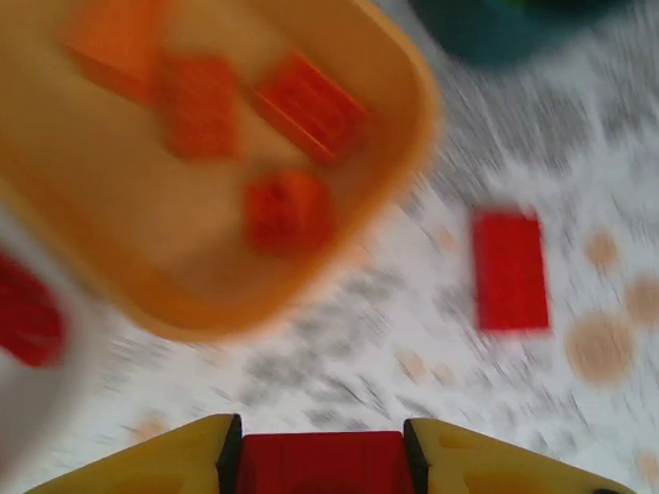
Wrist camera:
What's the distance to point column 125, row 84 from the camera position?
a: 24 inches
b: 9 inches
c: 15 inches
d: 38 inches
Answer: b
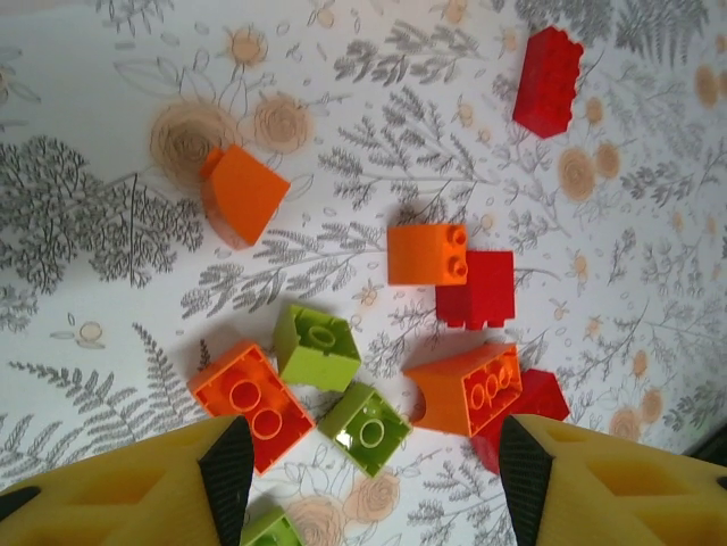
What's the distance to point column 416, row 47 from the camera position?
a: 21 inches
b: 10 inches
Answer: b
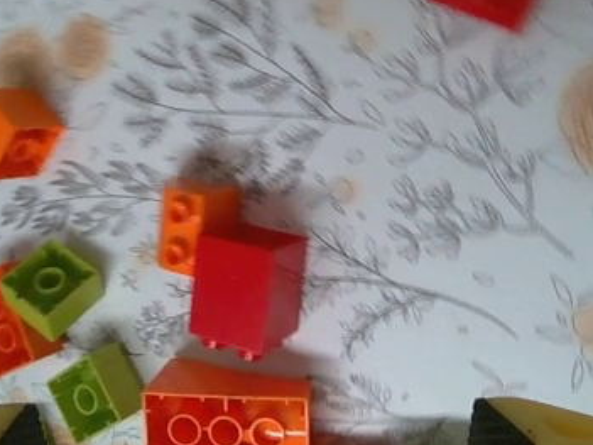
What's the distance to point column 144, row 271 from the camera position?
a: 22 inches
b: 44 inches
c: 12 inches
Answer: c
